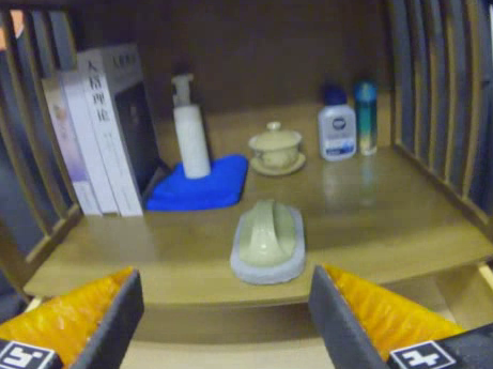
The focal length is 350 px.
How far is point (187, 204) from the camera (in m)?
0.476
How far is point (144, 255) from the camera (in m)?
0.380
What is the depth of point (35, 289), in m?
0.312
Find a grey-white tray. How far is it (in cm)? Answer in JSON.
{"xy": [267, 242], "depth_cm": 31.4}
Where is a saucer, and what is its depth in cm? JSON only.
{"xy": [265, 170], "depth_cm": 54.8}
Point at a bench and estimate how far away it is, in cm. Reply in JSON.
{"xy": [394, 229], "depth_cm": 35.4}
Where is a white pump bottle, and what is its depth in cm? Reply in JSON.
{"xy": [190, 131], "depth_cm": 54.7}
